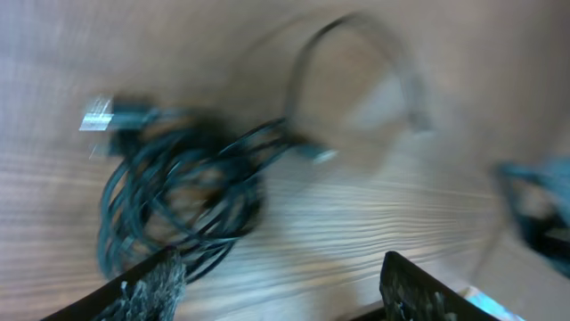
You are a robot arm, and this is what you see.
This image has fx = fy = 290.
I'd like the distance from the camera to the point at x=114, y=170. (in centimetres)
16.3
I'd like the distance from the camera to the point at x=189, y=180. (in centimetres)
19.1
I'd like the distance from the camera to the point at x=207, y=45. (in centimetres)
16.3
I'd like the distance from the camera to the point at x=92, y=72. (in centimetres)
13.9
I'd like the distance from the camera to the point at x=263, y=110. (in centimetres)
20.0
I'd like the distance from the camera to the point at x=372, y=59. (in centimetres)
23.7
